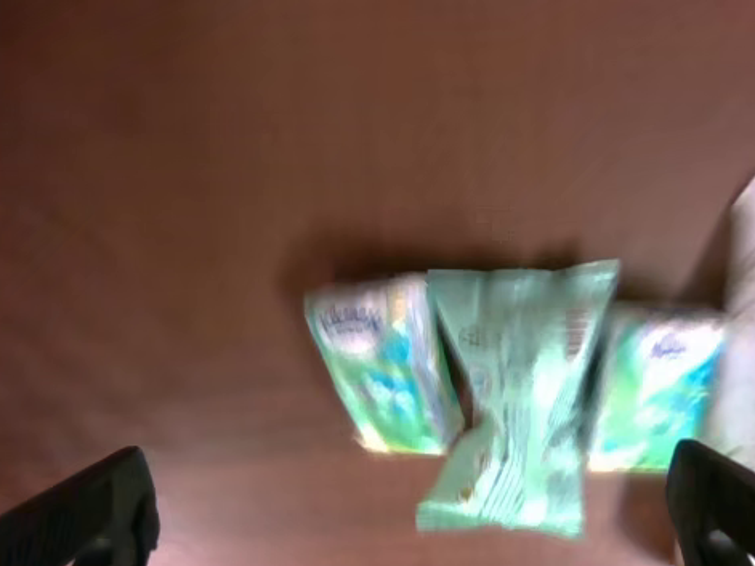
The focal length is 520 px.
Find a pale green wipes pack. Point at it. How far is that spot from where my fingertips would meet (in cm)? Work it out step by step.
Where the fingertips would meet: at (409, 474), depth ~ 9.5 cm
Pale green wipes pack: at (520, 315), depth ~ 22.0 cm
Forward = object depth - fingertip depth = 22.0 - 9.5 = 12.5 cm
Right of the fingertips ~ 4.6 cm
Down from the fingertips ~ -2.3 cm
Straight-line distance = sqrt(forward**2 + right**2 + down**2) = sqrt(12.5**2 + 4.6**2 + (-2.3)**2) = 13.5 cm
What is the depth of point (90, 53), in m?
0.223
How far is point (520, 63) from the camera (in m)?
0.225
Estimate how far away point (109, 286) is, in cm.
24.4
